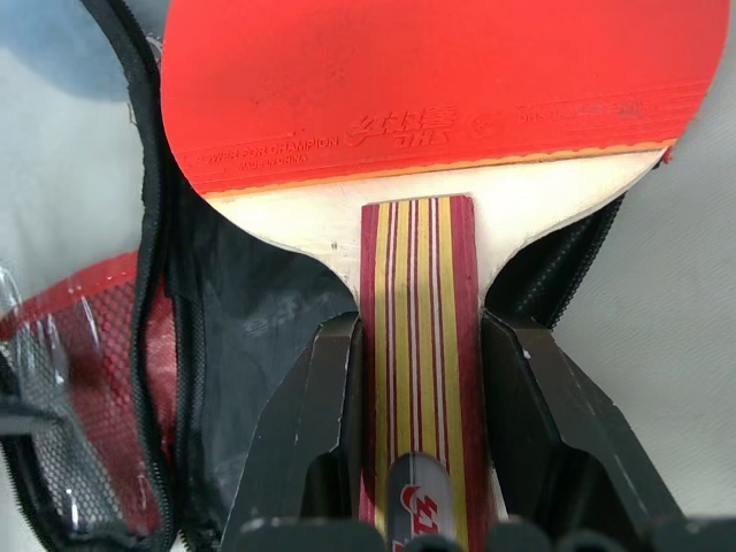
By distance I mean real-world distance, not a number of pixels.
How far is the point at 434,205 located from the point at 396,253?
1.3 centimetres

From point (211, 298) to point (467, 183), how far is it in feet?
0.335

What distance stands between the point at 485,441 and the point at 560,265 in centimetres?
5.2

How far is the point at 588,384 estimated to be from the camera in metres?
0.066

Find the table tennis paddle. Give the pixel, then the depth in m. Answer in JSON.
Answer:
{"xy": [426, 104], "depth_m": 0.104}

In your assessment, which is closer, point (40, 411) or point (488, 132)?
point (488, 132)

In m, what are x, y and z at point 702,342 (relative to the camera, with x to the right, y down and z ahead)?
(0.080, 0.016, 0.105)

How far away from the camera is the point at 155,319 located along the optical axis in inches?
6.93

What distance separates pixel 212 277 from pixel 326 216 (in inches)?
2.66

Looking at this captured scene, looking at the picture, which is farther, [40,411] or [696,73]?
[40,411]

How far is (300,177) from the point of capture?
11.0cm

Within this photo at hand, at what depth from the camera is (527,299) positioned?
11.2 centimetres

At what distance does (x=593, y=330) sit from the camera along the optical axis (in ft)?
0.373

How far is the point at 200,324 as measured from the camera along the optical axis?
0.164m

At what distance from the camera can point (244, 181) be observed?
11.4 cm

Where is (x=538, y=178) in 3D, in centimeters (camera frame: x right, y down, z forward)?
(3.8, -2.1, 9.7)

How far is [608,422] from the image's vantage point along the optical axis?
0.204 ft

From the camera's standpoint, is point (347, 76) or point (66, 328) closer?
point (347, 76)
